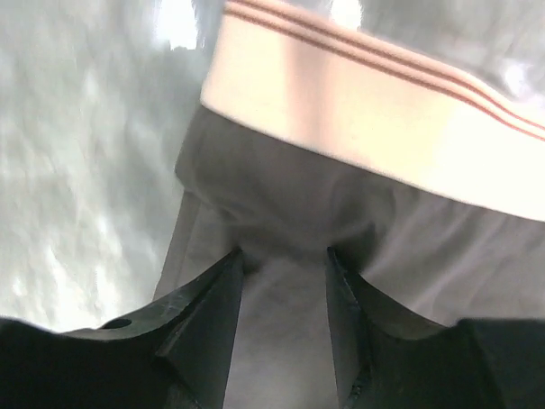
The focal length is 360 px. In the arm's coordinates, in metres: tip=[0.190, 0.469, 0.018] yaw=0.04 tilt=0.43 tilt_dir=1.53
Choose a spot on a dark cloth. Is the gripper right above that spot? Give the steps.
Dark cloth: at (432, 261)
Going straight down, the gripper lands at: (282, 256)
Offset right in the image ~ 0.064 m
Offset up in the image ~ -0.002 m
Image right, in the arm's axes = (cos(yaw), sin(yaw)) = (cos(0.04), sin(0.04)) = (0.999, 0.040)
Image up, in the arm's axes = (-sin(yaw), cos(yaw)) = (-0.040, 0.999)
Move = offset right * image right + offset up * image up = 0.064 * (0.999, 0.040) + (-0.002) * (-0.040, 0.999) = (0.064, 0.001) m
New position = tip + move = (0.190, 0.469) + (0.064, 0.001) = (0.254, 0.470) m
Distance to move = sqrt(0.064**2 + 0.001**2) = 0.064 m
Lined up (within 0.02 m)? 0.064 >= 0.02, so no
